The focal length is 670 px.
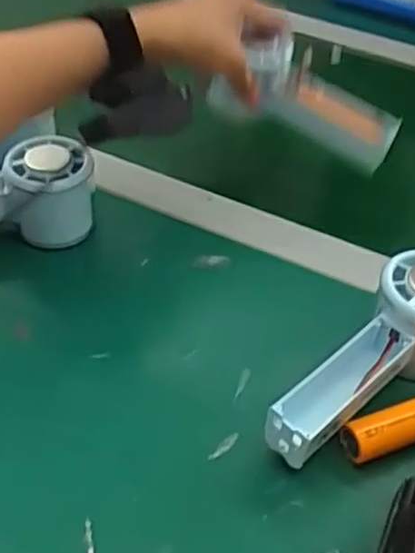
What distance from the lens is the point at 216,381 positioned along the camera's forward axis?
402mm

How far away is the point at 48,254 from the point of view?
0.47 meters

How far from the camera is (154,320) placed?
432 millimetres

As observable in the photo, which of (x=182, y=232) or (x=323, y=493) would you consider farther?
(x=182, y=232)

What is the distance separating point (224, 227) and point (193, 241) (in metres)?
0.04

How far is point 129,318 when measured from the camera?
43.3cm

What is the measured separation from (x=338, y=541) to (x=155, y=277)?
201 mm

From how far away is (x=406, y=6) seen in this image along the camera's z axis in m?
0.76

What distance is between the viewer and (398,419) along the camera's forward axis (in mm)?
367

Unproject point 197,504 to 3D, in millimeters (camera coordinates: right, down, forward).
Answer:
(-5, 116, 349)

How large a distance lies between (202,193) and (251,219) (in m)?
0.04

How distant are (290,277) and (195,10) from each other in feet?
0.63

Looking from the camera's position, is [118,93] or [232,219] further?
[232,219]

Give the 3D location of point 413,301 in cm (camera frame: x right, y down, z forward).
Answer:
(11.6, 1.4, 37.6)

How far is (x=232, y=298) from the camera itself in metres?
0.45

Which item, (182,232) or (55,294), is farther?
(182,232)

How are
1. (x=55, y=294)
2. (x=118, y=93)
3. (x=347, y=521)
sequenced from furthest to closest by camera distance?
(x=55, y=294)
(x=118, y=93)
(x=347, y=521)

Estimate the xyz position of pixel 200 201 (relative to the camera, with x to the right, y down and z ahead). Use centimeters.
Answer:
(-0.6, -5.9, 51.7)

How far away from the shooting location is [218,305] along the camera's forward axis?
1.449 ft

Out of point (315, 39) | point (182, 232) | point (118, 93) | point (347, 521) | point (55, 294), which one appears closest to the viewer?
point (347, 521)

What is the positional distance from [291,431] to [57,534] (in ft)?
0.41

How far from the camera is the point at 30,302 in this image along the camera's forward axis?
436 mm

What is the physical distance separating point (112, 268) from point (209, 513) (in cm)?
18.2
